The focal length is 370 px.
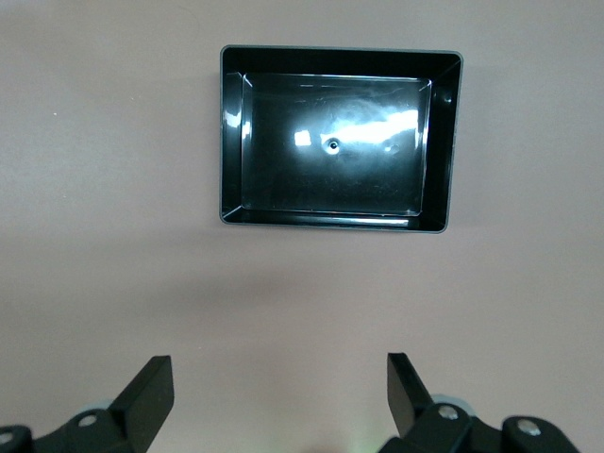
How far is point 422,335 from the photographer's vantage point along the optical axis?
63.9cm

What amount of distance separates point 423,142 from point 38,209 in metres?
0.667

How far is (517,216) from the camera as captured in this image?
23.48 inches

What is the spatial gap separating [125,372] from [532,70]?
86.8 centimetres

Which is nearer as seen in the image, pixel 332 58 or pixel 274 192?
pixel 332 58

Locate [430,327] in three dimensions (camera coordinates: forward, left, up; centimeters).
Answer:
(63.5, -22.1, -17.3)

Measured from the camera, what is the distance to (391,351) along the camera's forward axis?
647 millimetres

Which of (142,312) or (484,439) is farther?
(142,312)

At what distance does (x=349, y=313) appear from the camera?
0.639 m

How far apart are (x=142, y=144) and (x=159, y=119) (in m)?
0.051

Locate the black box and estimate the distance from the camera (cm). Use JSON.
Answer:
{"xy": [444, 142], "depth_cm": 54.2}

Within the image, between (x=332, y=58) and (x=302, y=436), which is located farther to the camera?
(x=302, y=436)

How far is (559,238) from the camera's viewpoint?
1.964 ft

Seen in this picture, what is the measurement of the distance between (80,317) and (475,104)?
0.776 meters

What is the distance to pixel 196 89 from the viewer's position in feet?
1.930

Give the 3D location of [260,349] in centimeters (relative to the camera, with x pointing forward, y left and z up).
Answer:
(65.9, 7.9, -22.0)

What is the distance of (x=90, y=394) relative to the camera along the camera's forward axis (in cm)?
69.3

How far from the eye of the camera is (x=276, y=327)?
650 millimetres
